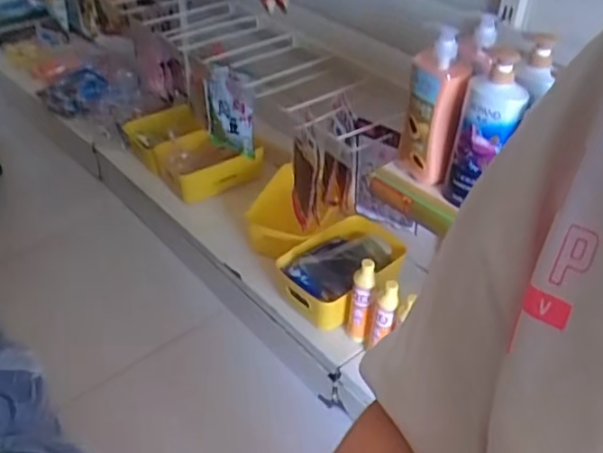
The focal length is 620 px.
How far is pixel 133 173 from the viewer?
200.3 centimetres

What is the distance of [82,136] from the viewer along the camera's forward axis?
2.417 m

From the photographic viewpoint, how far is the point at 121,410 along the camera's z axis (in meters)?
1.476

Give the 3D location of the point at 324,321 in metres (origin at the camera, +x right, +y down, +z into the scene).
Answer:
(0.055, 0.232, 1.507)

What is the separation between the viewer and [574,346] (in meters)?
0.219

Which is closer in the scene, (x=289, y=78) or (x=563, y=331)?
(x=563, y=331)

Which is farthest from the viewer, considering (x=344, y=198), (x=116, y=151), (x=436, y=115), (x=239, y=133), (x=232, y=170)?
(x=116, y=151)

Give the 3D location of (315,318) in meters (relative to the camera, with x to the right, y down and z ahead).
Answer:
(0.035, 0.226, 1.514)

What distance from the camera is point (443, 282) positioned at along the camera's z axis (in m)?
0.319

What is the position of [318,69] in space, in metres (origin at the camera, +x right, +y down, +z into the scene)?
(0.046, -0.419, 1.646)

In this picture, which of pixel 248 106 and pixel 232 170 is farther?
pixel 232 170

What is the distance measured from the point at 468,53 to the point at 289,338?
791 mm

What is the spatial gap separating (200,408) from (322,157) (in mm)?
683

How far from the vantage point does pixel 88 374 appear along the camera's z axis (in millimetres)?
1463

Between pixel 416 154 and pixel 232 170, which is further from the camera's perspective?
pixel 232 170

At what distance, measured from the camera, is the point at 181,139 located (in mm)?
2190

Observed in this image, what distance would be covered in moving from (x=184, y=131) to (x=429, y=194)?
1.377 meters

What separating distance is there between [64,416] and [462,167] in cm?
106.7

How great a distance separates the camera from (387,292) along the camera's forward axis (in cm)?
131.2

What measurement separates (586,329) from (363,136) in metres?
1.074

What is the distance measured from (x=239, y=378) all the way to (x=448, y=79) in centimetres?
91.4

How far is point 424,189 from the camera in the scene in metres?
1.027

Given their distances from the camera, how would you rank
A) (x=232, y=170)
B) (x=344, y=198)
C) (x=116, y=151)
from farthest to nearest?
(x=116, y=151), (x=232, y=170), (x=344, y=198)
